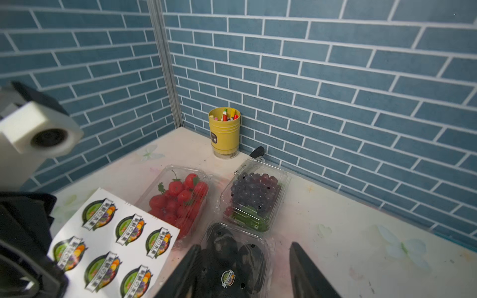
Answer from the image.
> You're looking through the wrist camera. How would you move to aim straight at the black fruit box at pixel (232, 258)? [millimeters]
left: 18 mm; down: 221 mm
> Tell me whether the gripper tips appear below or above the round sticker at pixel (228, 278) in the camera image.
above
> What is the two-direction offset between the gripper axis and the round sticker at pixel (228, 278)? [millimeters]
left: 22 mm; down: 220 mm
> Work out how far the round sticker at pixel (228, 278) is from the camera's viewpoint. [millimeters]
roughly 289 mm
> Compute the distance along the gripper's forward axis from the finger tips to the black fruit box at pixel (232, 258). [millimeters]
roughly 142 mm
